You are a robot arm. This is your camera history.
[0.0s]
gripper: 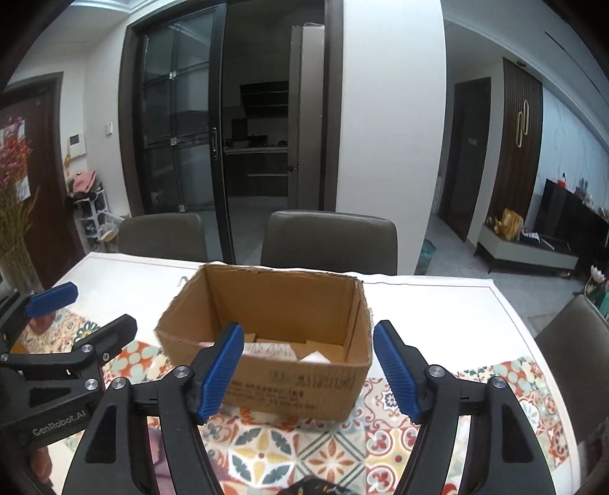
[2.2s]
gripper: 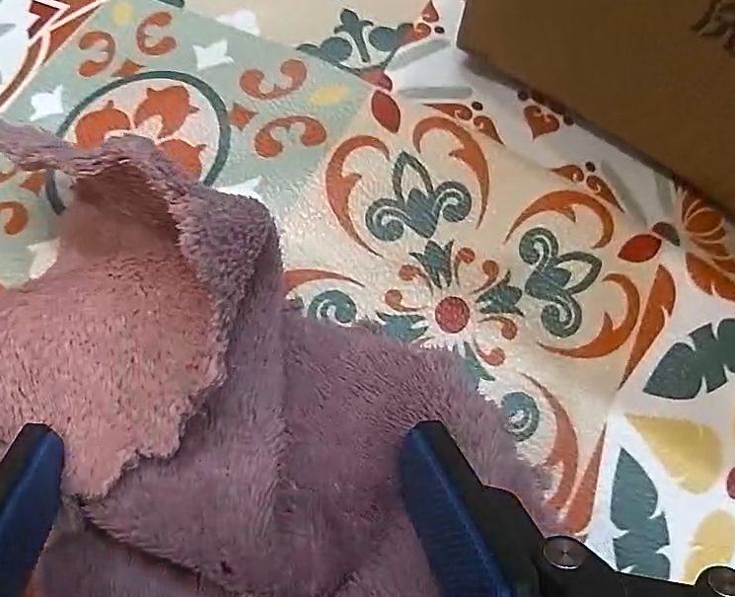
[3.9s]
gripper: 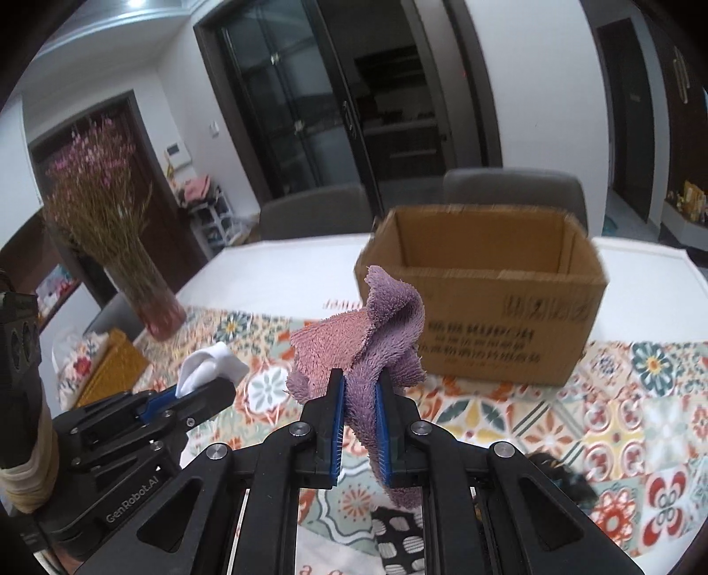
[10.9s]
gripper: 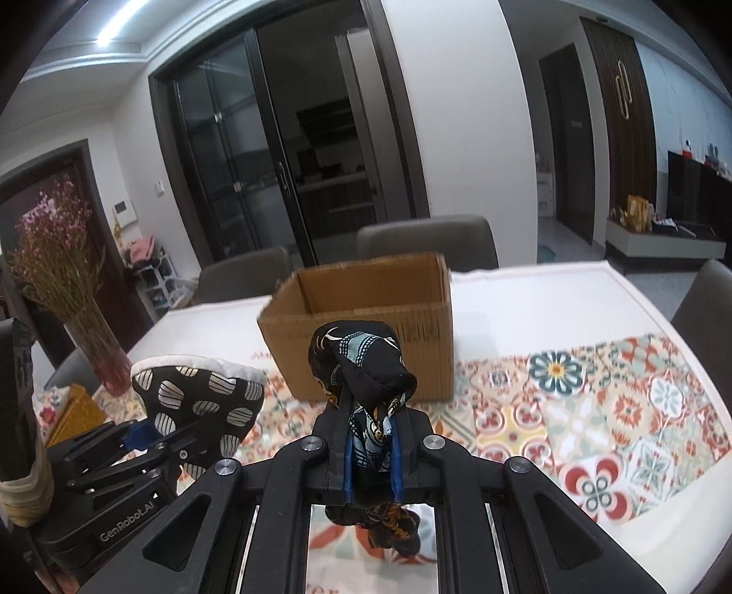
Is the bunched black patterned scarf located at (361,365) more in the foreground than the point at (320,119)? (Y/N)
Y
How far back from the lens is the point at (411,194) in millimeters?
1367
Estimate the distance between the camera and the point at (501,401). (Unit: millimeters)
332
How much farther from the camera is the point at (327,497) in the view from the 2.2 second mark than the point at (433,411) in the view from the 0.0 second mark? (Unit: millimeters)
55
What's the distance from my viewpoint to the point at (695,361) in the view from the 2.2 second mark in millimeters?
142
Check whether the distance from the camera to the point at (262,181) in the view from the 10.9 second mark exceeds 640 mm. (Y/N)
Y
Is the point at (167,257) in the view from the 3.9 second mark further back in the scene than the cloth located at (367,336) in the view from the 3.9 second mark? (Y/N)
Y
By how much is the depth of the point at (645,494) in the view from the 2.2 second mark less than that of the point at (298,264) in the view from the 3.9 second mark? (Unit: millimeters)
501
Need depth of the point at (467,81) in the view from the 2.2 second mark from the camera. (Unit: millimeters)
164
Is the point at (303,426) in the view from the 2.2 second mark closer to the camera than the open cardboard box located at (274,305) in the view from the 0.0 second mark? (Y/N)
Y
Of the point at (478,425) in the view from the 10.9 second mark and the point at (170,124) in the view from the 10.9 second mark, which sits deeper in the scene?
point at (170,124) in the view from the 10.9 second mark
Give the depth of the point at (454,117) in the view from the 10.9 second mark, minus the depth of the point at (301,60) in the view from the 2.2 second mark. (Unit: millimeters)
882
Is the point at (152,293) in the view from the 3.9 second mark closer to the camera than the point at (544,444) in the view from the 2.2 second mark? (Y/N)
N
